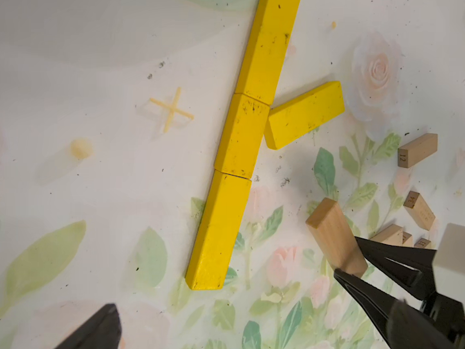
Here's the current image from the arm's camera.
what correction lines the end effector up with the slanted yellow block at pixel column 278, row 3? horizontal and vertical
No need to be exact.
right 0.02 m, up 0.10 m
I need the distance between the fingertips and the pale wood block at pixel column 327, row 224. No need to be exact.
0.15 m
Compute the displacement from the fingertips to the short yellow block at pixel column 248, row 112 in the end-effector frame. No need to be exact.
left 0.01 m, up 0.02 m, forward 0.15 m
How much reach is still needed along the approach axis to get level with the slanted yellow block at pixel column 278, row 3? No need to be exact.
0.18 m
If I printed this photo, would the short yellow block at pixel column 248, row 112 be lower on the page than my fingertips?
no
